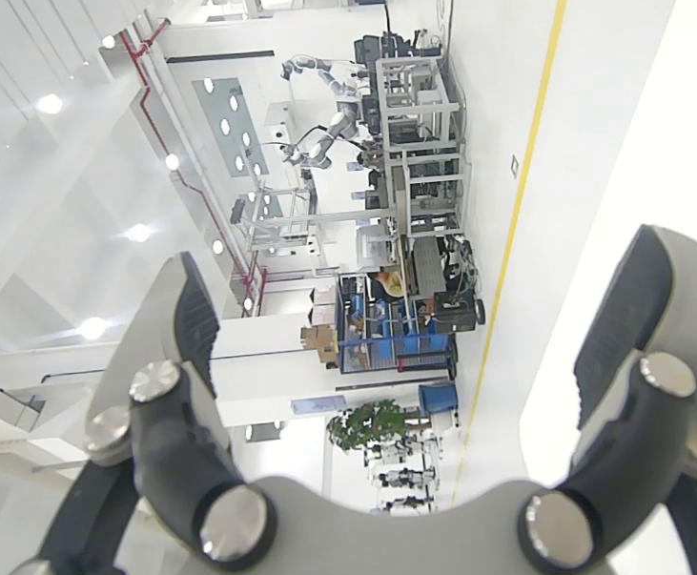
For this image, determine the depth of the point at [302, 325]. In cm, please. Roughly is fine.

About 643 centimeters

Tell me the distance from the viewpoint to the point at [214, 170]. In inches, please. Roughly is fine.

About 293 inches

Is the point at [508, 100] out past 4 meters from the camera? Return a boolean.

False

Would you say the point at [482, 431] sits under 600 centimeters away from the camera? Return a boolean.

True

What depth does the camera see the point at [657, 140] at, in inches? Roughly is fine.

About 12 inches

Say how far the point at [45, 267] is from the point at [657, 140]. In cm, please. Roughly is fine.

About 631 centimeters

